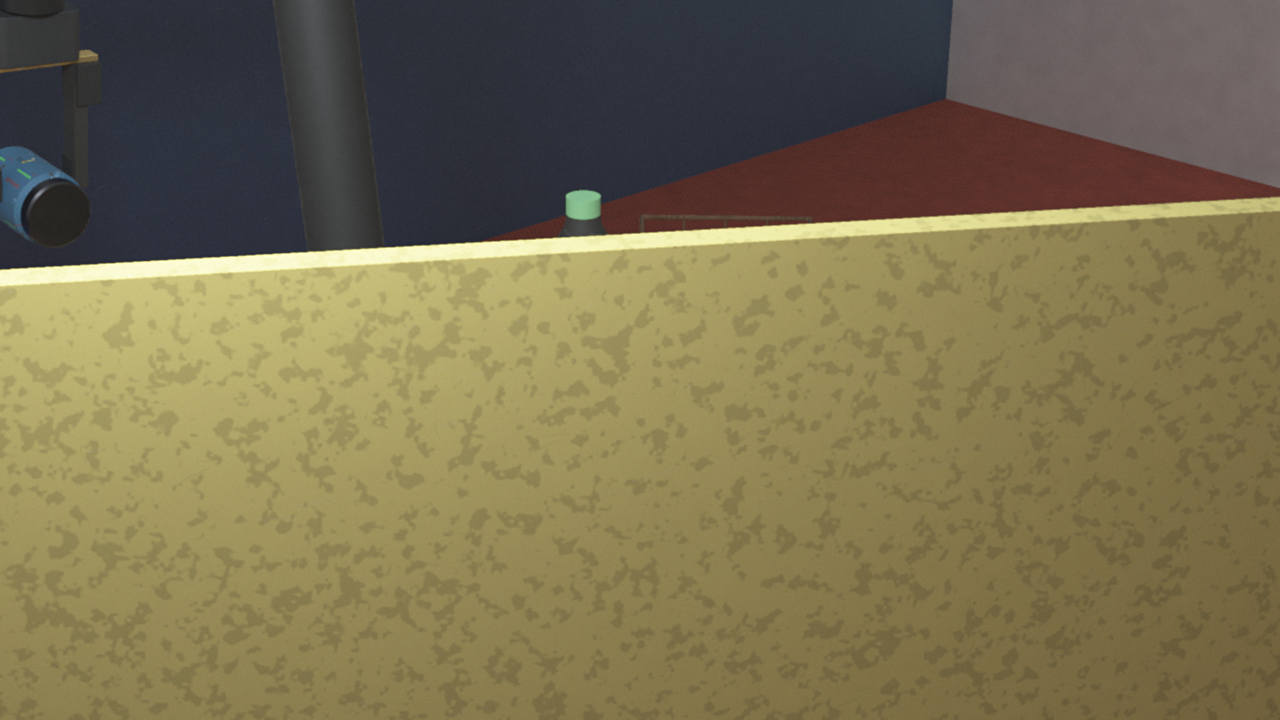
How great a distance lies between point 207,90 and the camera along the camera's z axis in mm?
4150

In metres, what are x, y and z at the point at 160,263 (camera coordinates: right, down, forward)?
(-0.229, -0.046, 0.956)

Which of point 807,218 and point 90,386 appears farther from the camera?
point 807,218

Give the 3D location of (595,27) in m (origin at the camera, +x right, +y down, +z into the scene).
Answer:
(-0.108, -0.807, 4.866)

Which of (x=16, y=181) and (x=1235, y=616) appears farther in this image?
(x=16, y=181)

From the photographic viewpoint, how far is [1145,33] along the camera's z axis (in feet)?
17.70

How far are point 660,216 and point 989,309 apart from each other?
135.3 cm

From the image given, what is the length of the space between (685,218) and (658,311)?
4.525ft

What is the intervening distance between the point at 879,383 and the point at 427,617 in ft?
0.87

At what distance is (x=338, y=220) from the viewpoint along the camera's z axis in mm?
1518

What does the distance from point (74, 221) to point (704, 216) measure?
788mm

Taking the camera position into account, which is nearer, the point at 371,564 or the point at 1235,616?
the point at 371,564

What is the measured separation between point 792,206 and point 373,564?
4102 mm

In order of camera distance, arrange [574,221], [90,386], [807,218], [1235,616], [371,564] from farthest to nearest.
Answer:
[807,218], [574,221], [1235,616], [371,564], [90,386]

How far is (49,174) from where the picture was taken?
1.84 metres

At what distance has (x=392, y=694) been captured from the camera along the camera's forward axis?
1057mm

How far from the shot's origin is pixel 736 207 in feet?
16.57

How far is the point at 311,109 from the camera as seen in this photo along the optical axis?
1.49m

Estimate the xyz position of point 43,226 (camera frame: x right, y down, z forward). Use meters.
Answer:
(-0.546, -0.122, 1.837)

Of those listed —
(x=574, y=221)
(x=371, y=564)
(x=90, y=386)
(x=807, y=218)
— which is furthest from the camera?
(x=807, y=218)

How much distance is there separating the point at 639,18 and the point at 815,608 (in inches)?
157.46

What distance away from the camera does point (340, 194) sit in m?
1.51

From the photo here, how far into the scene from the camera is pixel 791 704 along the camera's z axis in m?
1.11
